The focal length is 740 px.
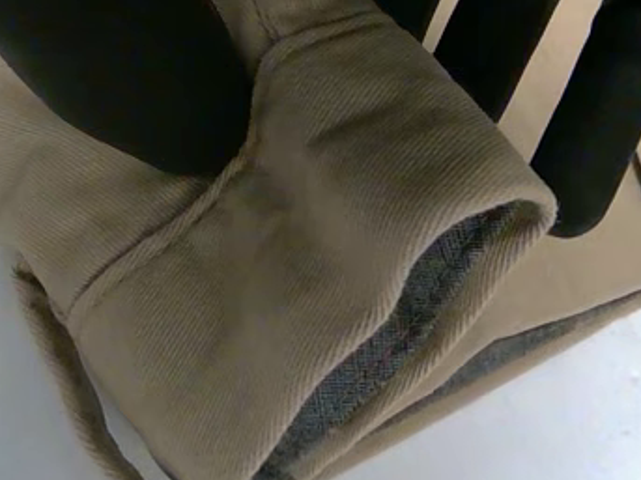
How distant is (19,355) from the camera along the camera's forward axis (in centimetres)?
12.2

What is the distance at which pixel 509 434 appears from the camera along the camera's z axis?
167 mm

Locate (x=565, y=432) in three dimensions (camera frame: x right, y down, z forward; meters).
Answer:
(0.058, 0.046, 0.175)

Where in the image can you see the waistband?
(309, 198)

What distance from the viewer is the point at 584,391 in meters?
0.18

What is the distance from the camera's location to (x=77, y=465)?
4.76 inches

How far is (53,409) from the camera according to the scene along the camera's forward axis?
0.12 meters

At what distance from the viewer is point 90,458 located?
122 millimetres

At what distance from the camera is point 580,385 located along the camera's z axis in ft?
0.60

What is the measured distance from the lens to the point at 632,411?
0.623 feet
